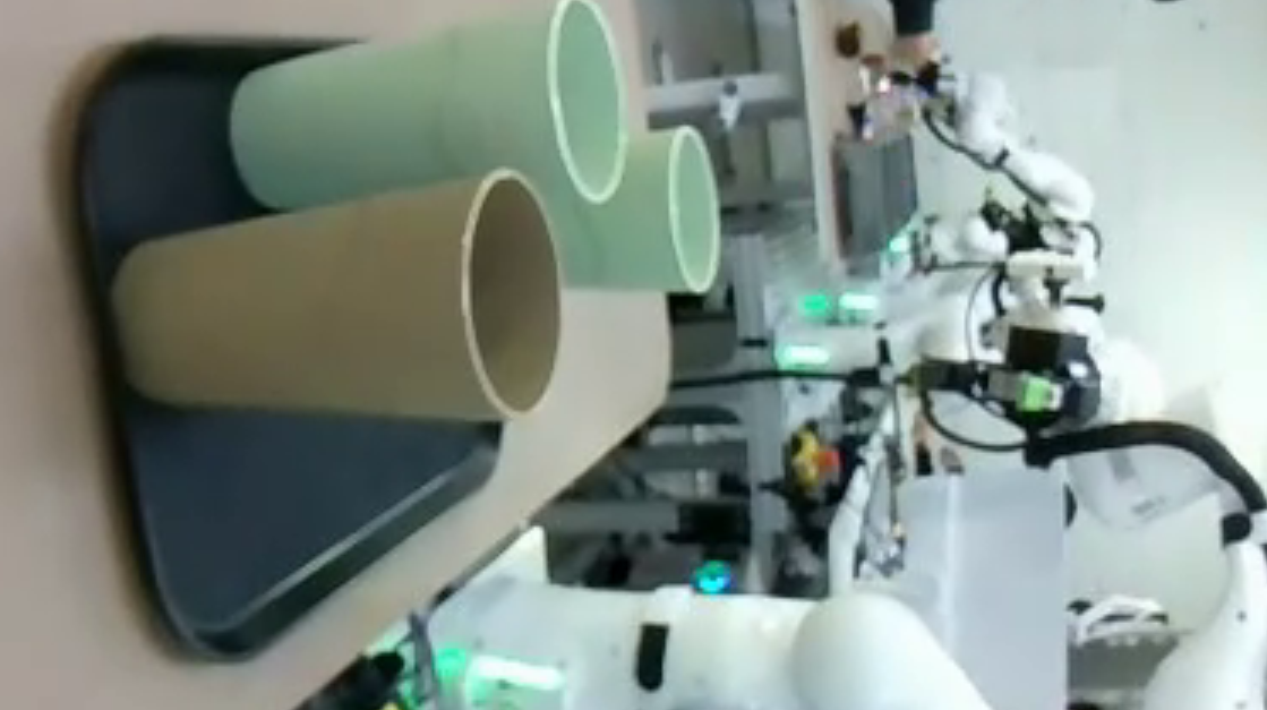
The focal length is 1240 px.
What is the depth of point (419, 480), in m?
0.69
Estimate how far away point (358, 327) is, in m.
0.41
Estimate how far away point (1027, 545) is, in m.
2.43
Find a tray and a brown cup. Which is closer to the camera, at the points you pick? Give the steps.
Tray: at (300, 521), depth ≈ 58.4 cm
Brown cup: at (344, 293), depth ≈ 40.8 cm
Depths: 40.8 < 58.4
Closer: brown cup
